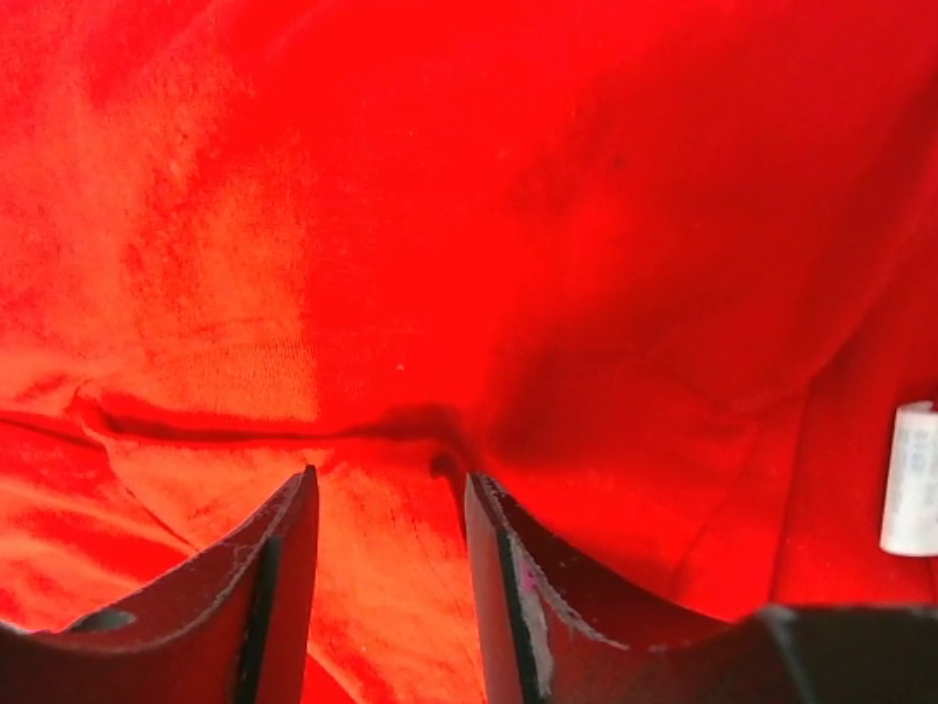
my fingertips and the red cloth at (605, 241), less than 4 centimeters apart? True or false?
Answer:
false
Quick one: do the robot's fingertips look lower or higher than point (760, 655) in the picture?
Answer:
higher
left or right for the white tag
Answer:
right
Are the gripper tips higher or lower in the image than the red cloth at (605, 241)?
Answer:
lower
